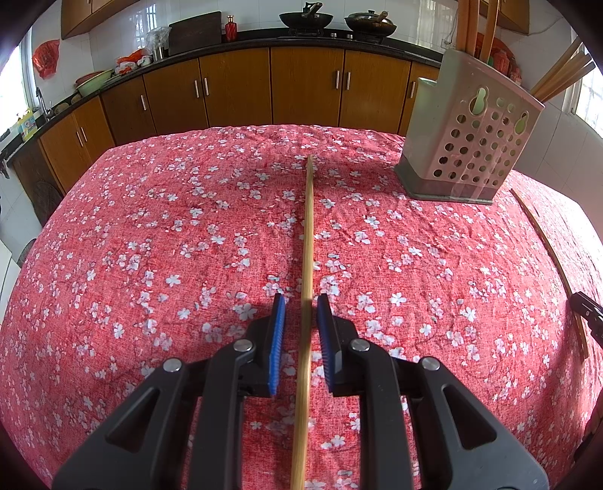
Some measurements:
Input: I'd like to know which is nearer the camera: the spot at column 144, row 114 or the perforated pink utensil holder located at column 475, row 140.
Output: the perforated pink utensil holder located at column 475, row 140
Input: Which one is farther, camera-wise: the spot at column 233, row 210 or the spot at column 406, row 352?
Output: the spot at column 233, row 210
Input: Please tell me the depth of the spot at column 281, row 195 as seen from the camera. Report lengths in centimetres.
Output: 19.3 cm
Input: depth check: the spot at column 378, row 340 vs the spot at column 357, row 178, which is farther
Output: the spot at column 357, row 178
